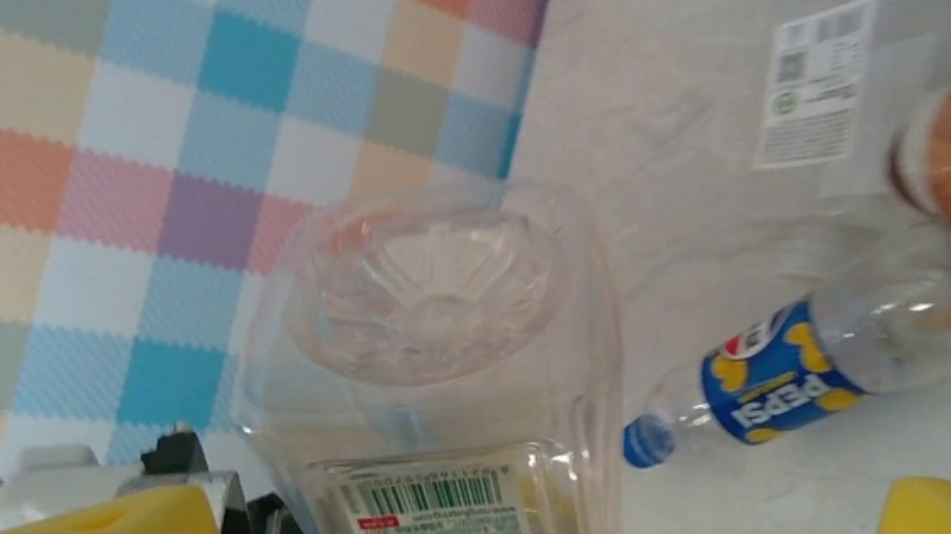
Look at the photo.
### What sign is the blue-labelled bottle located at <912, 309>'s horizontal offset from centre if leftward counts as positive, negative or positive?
negative

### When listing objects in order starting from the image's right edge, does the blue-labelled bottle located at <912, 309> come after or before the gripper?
before

